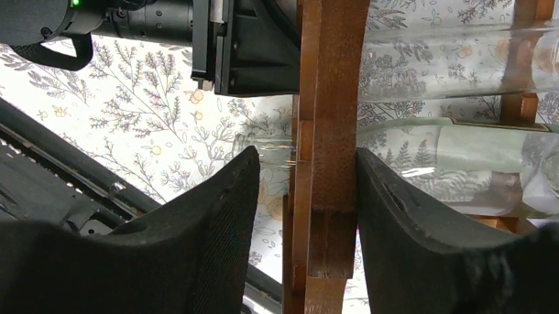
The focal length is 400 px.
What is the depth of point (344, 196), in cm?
13.3
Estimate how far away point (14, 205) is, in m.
0.388
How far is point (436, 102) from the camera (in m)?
0.396
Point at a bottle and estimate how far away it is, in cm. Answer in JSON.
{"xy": [454, 61], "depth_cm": 38.8}
